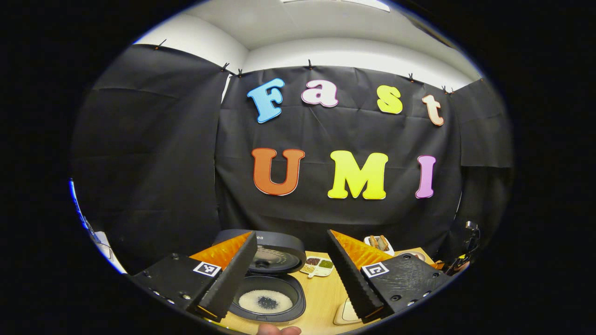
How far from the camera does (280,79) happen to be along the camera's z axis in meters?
0.809

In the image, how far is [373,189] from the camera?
2.402ft

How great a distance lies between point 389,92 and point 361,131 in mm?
391

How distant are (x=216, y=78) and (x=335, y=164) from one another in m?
1.014

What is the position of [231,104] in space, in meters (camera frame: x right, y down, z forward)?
(-0.445, -0.500, 0.850)

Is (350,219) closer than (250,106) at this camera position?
Yes

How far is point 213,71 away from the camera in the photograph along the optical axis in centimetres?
67.3

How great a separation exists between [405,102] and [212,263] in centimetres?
109.7

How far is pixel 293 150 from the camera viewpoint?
811 millimetres

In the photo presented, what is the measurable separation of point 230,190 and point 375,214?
0.872 m

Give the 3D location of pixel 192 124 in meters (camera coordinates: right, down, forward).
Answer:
(-0.601, -0.292, 0.662)

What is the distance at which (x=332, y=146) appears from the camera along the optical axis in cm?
78.1

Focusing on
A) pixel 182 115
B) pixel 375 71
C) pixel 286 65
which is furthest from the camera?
pixel 286 65

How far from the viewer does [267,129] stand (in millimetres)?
843

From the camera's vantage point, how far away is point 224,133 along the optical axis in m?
0.838

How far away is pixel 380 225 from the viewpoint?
2.286 ft

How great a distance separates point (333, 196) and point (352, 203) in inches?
4.63

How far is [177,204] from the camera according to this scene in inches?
23.66

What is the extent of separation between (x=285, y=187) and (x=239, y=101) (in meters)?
0.722

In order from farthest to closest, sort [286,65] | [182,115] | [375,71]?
1. [286,65]
2. [375,71]
3. [182,115]

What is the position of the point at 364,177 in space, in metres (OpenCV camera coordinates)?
(0.367, 0.048, 0.748)
